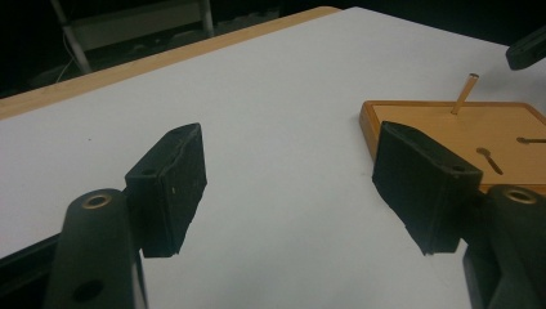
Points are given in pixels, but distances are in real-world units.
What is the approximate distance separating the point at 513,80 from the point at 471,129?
19.5 cm

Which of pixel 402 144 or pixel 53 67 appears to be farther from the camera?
pixel 53 67

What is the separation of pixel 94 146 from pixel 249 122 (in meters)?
0.152

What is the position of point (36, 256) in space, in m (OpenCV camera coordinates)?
(-0.052, 0.023, 0.061)

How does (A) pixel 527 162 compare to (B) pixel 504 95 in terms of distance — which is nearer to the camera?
(A) pixel 527 162

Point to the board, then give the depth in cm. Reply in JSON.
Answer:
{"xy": [475, 129], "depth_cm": 26.4}

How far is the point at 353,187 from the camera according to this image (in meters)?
0.238

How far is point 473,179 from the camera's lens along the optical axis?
71 mm

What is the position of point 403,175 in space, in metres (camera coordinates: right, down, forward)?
(0.042, 0.007, 0.089)

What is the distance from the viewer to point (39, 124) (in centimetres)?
29.3

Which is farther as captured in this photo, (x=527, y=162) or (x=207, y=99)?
(x=207, y=99)

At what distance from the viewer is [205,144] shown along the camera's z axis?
0.273 m

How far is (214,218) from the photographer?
0.696 ft

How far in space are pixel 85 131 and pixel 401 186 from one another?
305 mm

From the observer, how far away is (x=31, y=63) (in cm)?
156.1

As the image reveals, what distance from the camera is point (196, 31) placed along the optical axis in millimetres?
1783

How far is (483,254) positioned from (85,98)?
15.37 inches

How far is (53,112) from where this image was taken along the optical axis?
0.309 m
